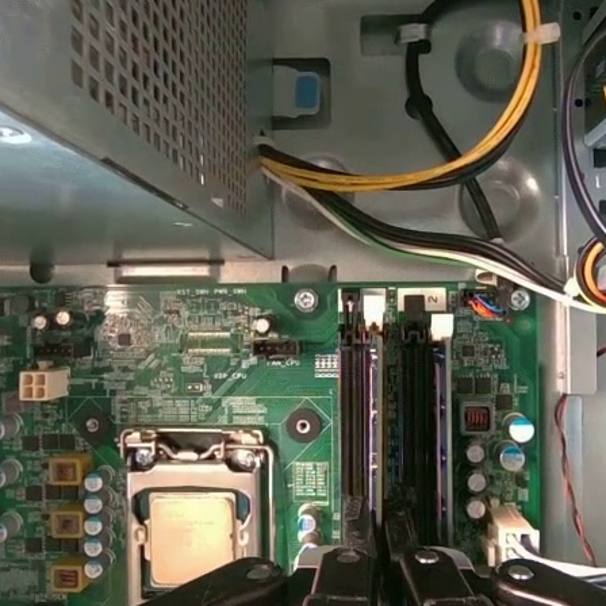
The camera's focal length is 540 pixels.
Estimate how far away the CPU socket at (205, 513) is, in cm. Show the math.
Real size ~ 5.0 cm
Edge pixels: (127, 518), (274, 510)
Apparent size = sqrt((274 - 127)**2 + (518 - 510)**2) = 147 px
Distance = focal length * real size / apparent size = 540 * 5.0 / 147 = 18.4 cm
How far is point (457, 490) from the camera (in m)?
0.17
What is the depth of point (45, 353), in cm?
18.6
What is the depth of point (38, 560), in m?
0.19
